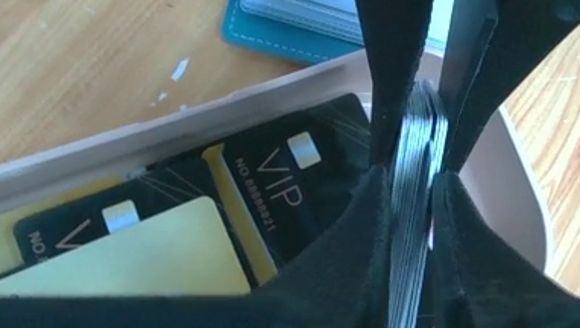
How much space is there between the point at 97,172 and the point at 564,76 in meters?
0.183

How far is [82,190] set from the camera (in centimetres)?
20.5

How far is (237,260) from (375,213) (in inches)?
3.82

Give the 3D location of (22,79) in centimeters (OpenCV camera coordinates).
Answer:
(-8.3, -2.8, 22.7)

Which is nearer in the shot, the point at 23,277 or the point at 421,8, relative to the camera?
the point at 421,8

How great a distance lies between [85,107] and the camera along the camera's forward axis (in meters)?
0.228

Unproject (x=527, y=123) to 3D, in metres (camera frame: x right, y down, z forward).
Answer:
(0.097, -0.016, 0.256)

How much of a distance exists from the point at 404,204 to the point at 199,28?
0.449 ft

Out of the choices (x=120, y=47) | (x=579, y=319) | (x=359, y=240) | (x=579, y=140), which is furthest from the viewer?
(x=579, y=140)

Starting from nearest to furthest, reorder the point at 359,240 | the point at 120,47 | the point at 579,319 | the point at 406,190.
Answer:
the point at 579,319 < the point at 359,240 < the point at 406,190 < the point at 120,47

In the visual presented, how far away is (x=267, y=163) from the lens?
0.713 feet

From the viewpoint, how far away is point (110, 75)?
23.1cm

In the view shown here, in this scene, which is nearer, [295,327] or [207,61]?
[295,327]

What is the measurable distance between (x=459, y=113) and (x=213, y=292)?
0.098 metres

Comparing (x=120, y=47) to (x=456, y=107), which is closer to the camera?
(x=456, y=107)

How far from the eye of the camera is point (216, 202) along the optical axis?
207mm

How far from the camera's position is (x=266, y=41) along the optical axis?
0.770 feet

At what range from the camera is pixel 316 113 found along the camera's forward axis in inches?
8.90

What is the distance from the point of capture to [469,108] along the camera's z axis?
13.4cm

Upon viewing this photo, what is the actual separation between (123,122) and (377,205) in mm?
133

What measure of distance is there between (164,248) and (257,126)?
0.154ft

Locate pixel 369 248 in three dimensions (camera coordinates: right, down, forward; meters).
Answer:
(0.012, 0.012, 0.098)

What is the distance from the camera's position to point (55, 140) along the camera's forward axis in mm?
226
